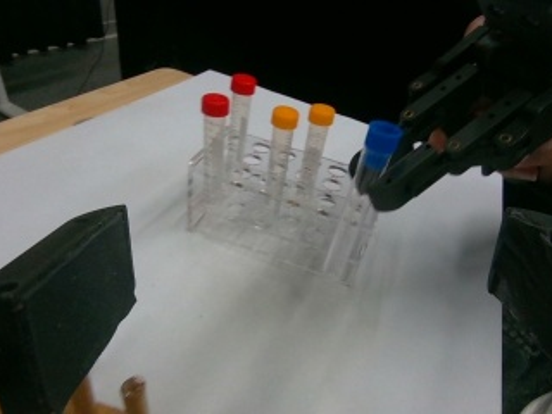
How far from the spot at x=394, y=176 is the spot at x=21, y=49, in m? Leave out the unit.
2.500
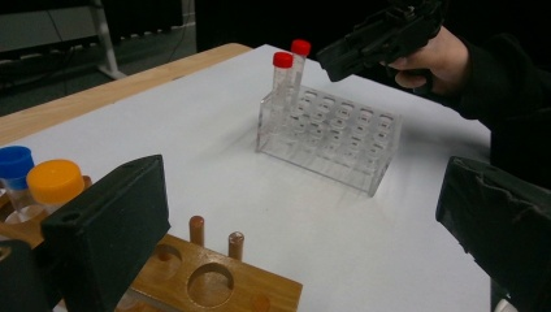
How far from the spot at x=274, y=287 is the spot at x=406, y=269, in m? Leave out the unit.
0.170
